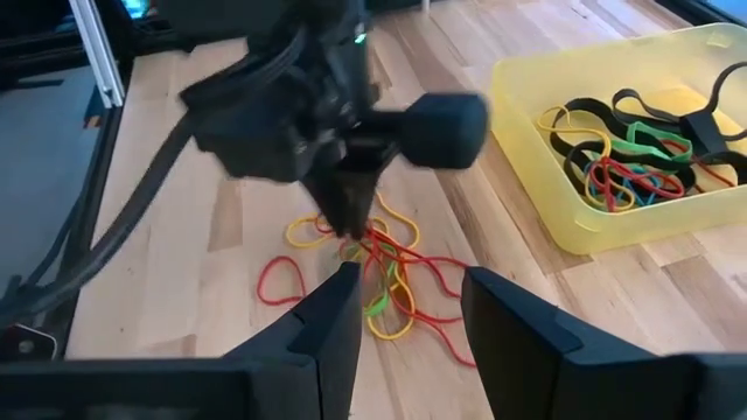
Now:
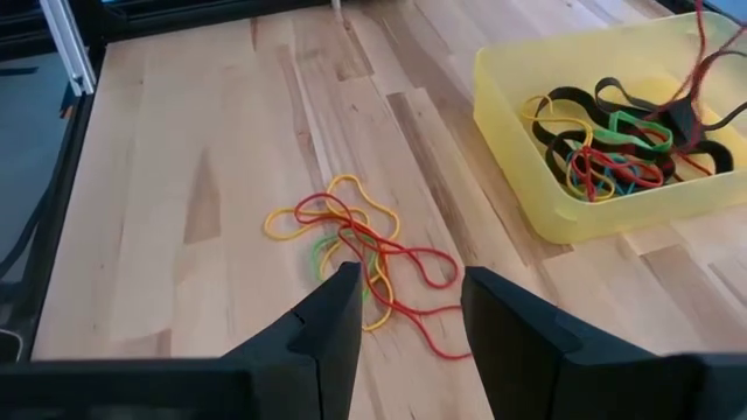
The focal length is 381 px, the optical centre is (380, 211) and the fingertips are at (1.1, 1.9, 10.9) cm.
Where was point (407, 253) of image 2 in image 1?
[426, 262]
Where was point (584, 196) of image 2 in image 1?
[603, 206]
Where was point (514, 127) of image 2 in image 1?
[532, 138]
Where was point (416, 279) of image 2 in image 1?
[435, 288]
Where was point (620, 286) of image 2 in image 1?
[641, 296]
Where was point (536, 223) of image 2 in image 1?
[555, 234]
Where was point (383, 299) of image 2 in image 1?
[403, 307]
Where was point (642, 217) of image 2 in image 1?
[663, 228]
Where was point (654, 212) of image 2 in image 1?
[675, 223]
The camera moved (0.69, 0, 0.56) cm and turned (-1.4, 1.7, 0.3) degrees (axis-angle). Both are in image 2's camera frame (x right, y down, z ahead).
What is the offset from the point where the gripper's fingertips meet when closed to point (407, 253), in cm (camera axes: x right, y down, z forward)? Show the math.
Match in image 1: (426, 262)
Lens distortion: small
Corrected for the turn = (426, 262) rotated by (1.4, -1.7, -0.3) degrees = (415, 252)
Shift in x = 415 - 407 = 8 px, too small to triangulate
Estimated depth: about 29.4 cm
Right of the camera = (x - centre x) * depth / focal length = (407 - 380) * 29.4 / 381 = 2.1 cm
Down from the camera = (y - centre y) * depth / focal length = (253 - 211) * 29.4 / 381 = 3.2 cm
Offset = (right, down, depth) - fingertips = (2.1, 3.2, 29.4) - (1.1, 1.9, 10.9) = (1.0, 1.3, 18.5) cm
Is that point where the fingertips would close? no
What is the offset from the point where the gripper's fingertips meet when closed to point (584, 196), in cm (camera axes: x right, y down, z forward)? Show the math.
Match in image 1: (603, 206)
Lens distortion: small
Corrected for the turn = (603, 206) rotated by (1.4, -1.7, -0.3) degrees = (588, 196)
Shift in x = 588 - 584 = 4 px, too small to triangulate
Estimated depth: about 30.2 cm
Right of the camera = (x - centre x) * depth / focal length = (584 - 380) * 30.2 / 381 = 16.2 cm
Down from the camera = (y - centre y) * depth / focal length = (196 - 211) * 30.2 / 381 = -1.2 cm
Offset = (right, down, depth) - fingertips = (16.2, -1.2, 30.2) - (1.1, 1.9, 10.9) = (15.1, -3.1, 19.3) cm
Is that point where the fingertips would close? no
